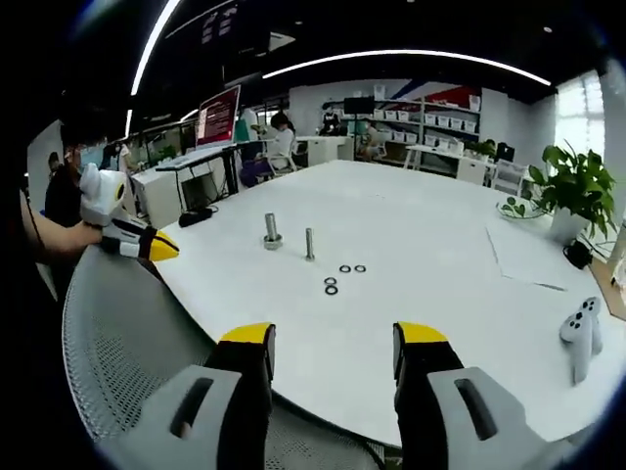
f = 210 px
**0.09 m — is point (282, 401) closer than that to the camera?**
no

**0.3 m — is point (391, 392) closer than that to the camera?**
yes

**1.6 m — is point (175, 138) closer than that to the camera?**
no

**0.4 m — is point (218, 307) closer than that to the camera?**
yes

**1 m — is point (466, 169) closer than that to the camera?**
no

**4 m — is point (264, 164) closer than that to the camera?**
yes

